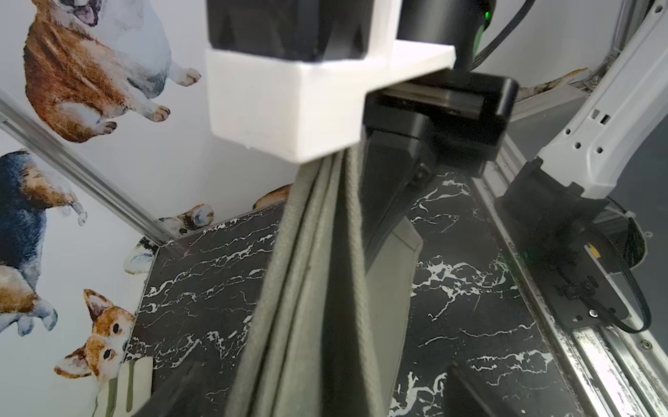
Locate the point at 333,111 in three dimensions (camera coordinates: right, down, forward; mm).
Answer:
(0, -20, 71)

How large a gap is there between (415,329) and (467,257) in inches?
5.12

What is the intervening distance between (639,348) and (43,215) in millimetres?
914

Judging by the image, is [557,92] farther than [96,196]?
No

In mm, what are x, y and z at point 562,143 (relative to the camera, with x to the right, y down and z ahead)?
(239, -64, 340)

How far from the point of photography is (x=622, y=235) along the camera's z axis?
0.431 metres

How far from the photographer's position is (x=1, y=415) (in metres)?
0.459

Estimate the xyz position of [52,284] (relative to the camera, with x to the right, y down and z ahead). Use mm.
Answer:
(-506, 128, 567)

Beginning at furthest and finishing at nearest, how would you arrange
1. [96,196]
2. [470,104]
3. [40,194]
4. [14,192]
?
[96,196] > [40,194] > [14,192] > [470,104]

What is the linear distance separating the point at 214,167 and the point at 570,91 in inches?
28.51

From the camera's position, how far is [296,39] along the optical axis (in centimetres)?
5.9

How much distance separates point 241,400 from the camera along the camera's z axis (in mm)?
75

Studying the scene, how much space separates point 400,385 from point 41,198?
696 mm

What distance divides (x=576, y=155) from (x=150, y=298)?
0.772 m

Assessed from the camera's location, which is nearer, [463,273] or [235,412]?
[235,412]

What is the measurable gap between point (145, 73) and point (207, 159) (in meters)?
0.192

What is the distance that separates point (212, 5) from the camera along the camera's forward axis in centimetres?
6.7

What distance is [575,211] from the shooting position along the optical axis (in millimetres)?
339

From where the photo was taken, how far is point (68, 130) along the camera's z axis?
601 millimetres

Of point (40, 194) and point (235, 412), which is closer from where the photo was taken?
point (235, 412)

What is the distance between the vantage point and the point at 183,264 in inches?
28.20

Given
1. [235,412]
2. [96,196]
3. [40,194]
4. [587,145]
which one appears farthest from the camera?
[96,196]

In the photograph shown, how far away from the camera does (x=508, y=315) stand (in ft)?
1.421
